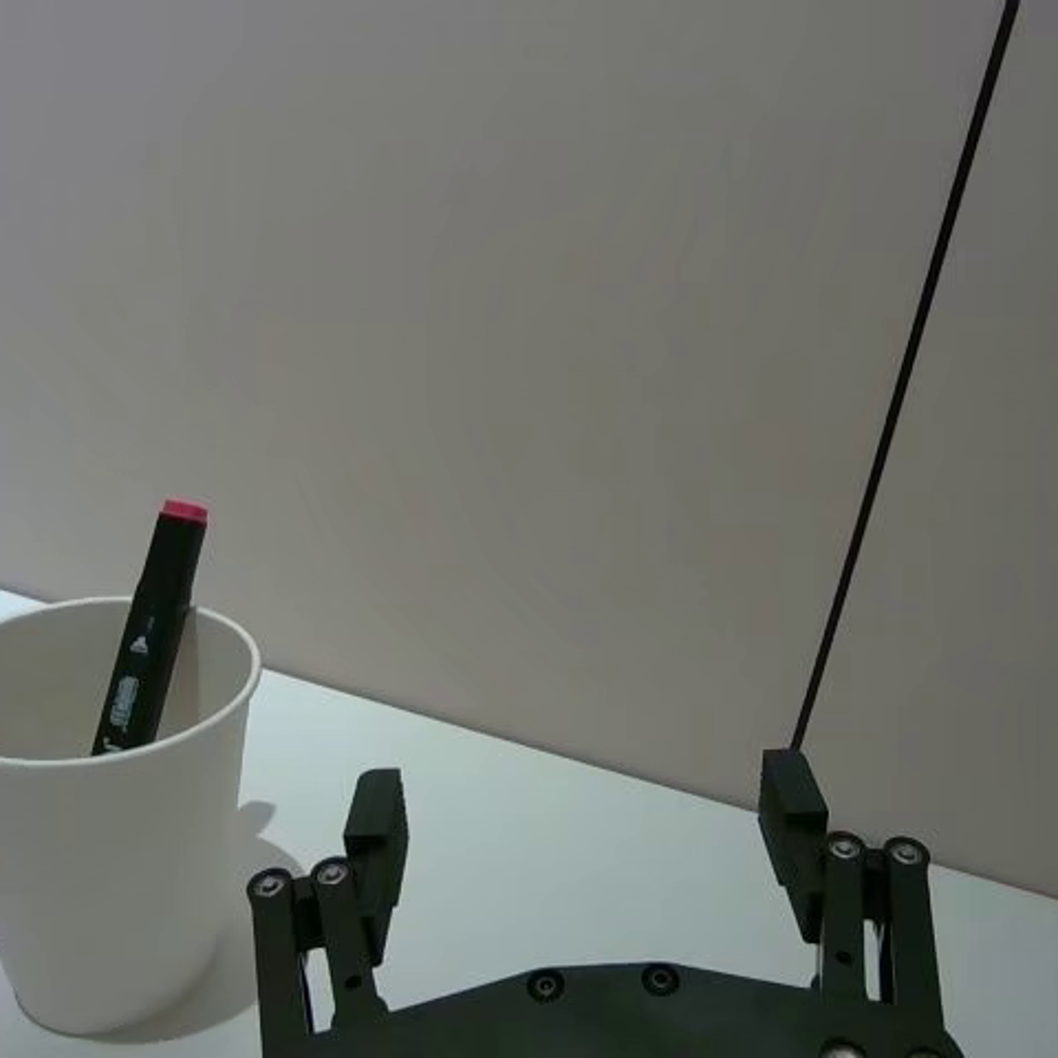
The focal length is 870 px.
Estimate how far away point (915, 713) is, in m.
0.371
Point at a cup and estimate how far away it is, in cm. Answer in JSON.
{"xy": [82, 829], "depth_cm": 23.6}
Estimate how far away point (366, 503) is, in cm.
41.7
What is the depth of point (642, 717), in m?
0.414
